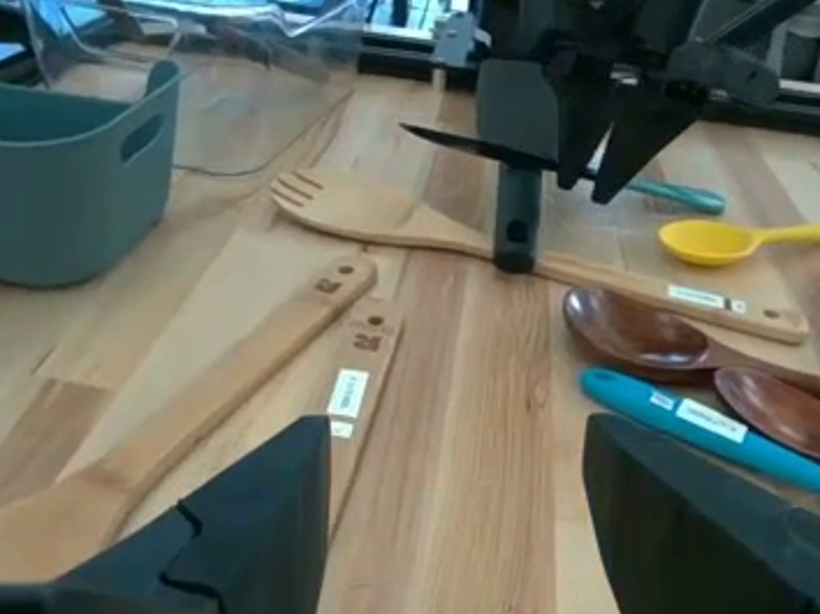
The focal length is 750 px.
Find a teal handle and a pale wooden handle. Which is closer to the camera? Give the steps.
Teal handle: pixel (686, 195), depth ≈ 51.2 cm
Pale wooden handle: pixel (779, 323), depth ≈ 39.1 cm
Compare the depths: 39.1 < 51.2
Closer: pale wooden handle
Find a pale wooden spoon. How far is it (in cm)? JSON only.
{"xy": [348, 207], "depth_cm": 45.8}
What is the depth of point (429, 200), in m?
0.49
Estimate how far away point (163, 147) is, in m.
0.40
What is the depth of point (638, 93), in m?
0.43
